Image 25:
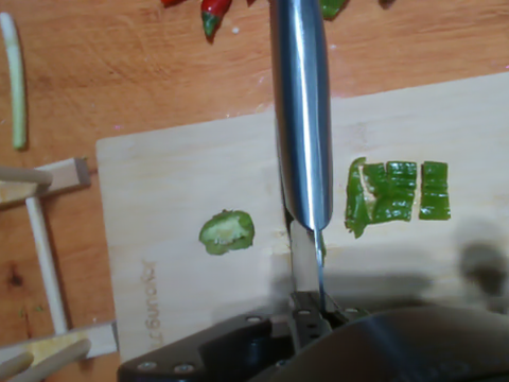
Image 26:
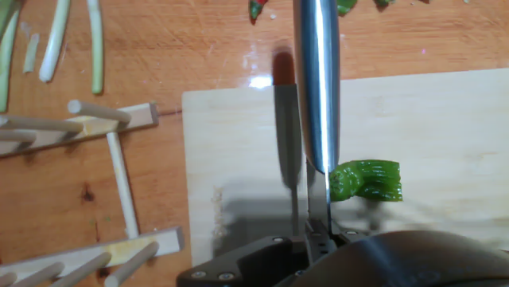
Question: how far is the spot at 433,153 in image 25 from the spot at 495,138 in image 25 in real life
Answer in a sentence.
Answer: They're about 1.5 inches apart.

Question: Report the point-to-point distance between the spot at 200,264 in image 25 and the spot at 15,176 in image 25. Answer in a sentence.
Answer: My estimate is 4.9 inches.

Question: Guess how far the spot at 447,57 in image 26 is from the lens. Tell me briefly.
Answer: Roughly 12.4 inches from the viewpoint.

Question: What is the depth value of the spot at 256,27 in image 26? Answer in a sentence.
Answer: It's 12.4 inches away.

